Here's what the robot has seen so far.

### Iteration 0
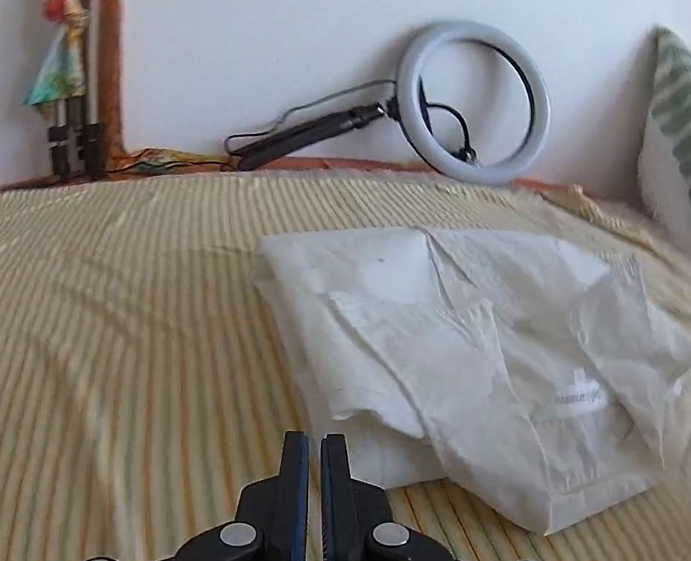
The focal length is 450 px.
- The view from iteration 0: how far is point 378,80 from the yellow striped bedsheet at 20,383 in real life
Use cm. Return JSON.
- {"estimate_cm": 56.8}

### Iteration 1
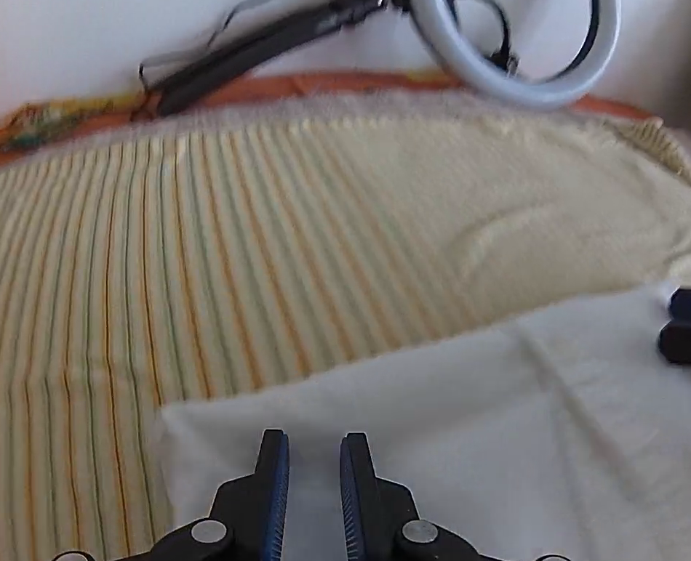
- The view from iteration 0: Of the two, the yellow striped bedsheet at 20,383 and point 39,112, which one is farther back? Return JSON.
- {"estimate": "point 39,112"}
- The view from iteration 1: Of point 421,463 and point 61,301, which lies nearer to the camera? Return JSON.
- {"estimate": "point 421,463"}
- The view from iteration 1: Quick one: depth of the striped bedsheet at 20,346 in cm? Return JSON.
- {"estimate_cm": 14.5}
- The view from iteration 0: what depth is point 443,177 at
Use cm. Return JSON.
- {"estimate_cm": 59.4}
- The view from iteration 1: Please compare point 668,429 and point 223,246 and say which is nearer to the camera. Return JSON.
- {"estimate": "point 668,429"}
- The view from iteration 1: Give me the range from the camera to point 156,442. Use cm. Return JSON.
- {"estimate_cm": 12.5}
